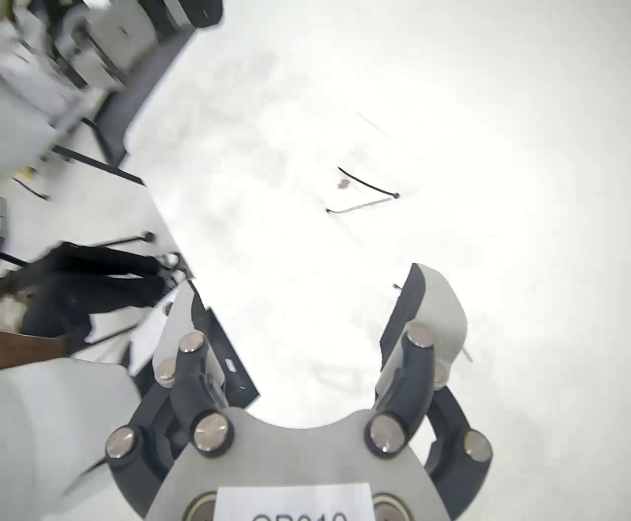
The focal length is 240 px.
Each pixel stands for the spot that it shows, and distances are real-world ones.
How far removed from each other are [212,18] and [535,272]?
1.164 feet

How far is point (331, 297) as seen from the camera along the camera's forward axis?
10.66 inches

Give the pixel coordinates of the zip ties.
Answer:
(366, 185)

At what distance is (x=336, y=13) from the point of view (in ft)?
0.97

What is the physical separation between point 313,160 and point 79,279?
2.695ft

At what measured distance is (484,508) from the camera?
7.65 inches

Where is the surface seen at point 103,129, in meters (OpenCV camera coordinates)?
(-0.793, -0.502, 0.869)

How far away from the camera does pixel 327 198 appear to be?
11.06 inches

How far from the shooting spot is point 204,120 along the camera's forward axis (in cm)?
37.0

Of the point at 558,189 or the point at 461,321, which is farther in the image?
the point at 558,189

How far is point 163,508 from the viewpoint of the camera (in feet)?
0.15

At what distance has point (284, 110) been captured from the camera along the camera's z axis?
0.31 metres

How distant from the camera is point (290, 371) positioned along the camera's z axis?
11.14 inches

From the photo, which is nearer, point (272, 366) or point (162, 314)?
point (272, 366)

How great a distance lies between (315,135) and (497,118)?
19.4 cm

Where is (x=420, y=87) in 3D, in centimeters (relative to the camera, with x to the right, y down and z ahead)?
(12.4, -18.8, 24.9)

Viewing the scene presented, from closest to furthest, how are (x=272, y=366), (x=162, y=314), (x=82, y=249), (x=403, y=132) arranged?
(x=403, y=132) < (x=272, y=366) < (x=162, y=314) < (x=82, y=249)

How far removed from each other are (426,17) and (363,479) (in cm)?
40.7
